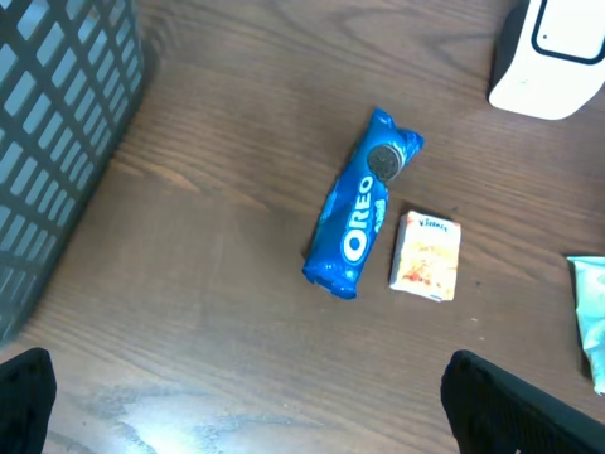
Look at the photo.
**How far laterally do the gripper fingers have to travel to be aligned with the blue Oreo pack at (353, 213)?
[1] 4.0 inches to the left [2] 4.0 inches to the right**
[2] 4.0 inches to the right

**After going 20 inches forward, am I still short of the blue Oreo pack at (353, 213)?
[1] No [2] Yes**
[1] No

